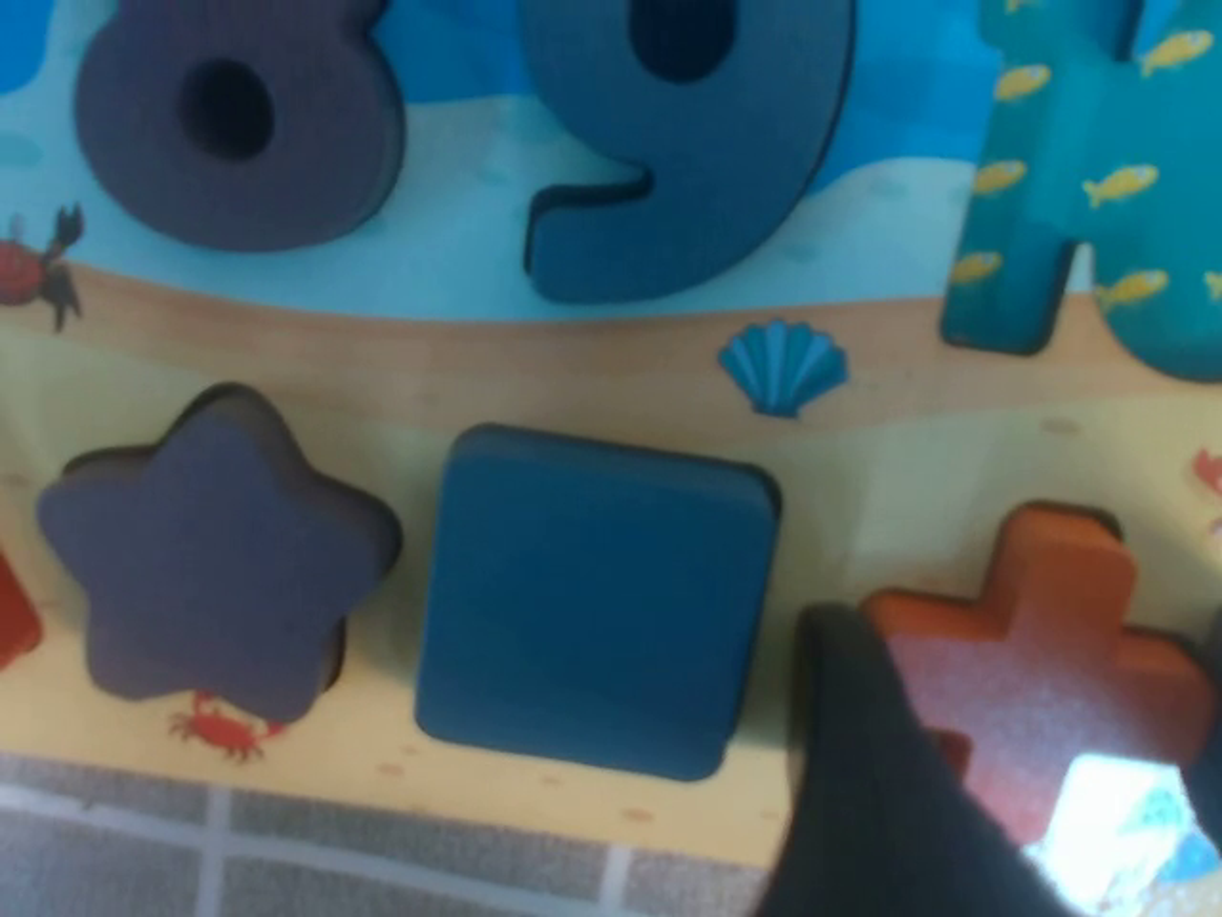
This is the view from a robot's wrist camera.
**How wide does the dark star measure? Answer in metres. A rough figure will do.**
0.03

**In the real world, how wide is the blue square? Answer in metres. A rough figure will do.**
0.03

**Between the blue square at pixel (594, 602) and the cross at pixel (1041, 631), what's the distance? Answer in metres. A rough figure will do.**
0.04

